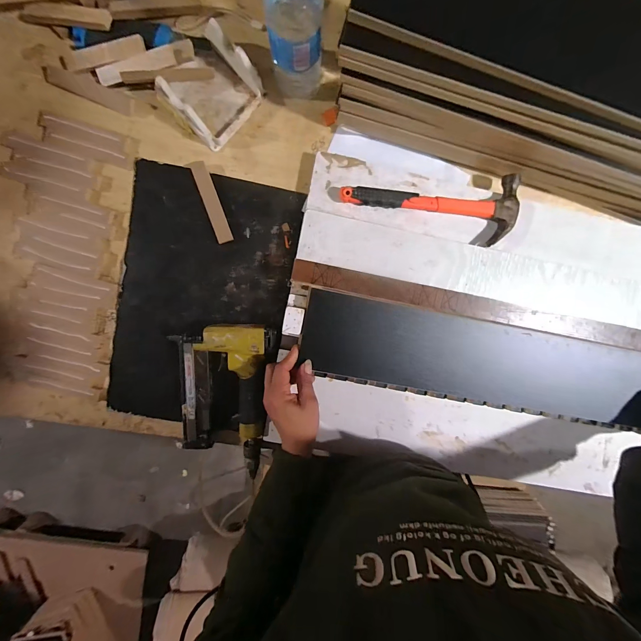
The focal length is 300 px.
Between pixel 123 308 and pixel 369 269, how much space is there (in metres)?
0.37

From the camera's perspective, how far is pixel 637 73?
312 mm

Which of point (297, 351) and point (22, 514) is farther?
point (22, 514)

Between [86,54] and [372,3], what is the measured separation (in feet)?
1.24

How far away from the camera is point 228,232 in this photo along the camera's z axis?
17.22 inches

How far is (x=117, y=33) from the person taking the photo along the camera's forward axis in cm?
38.5

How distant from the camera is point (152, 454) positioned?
3.898ft

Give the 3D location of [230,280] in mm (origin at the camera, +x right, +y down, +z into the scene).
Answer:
(-135, -60, 450)

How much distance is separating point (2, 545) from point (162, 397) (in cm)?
122.7

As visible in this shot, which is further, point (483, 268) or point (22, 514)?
point (22, 514)

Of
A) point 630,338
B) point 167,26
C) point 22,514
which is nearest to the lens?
point 167,26

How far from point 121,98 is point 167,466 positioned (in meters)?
1.25

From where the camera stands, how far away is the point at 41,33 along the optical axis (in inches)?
16.12

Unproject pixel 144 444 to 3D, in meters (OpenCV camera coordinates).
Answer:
(-0.698, 0.493, 1.190)

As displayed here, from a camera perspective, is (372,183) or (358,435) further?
(358,435)

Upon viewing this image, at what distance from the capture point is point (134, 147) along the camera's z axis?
0.42m

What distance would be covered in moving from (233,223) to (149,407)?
1.047 feet

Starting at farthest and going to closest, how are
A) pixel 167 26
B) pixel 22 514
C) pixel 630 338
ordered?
1. pixel 22 514
2. pixel 630 338
3. pixel 167 26

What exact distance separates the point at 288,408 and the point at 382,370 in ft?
0.51

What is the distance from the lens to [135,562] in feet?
3.78

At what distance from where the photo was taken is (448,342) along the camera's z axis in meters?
0.44

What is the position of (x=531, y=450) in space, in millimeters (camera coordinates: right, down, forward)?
(343, 211, 486)

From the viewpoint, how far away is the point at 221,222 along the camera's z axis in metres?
0.43
